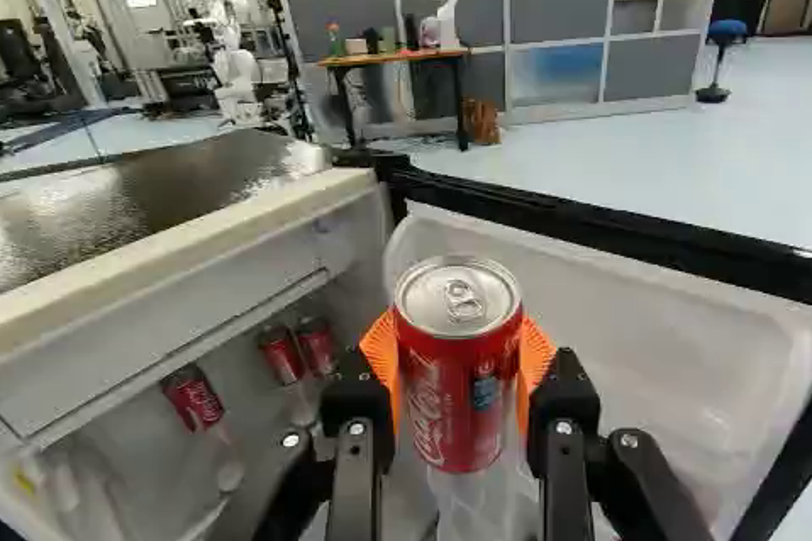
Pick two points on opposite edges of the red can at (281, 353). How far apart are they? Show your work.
Actual span ≈ 10.5 cm
Opposite edges: (269, 330), (295, 381)
Span in the image = √((295 − 269)² + (381 − 330)²) = 57 px
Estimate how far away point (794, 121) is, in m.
3.38
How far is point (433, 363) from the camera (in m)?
0.16
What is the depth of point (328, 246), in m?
0.57
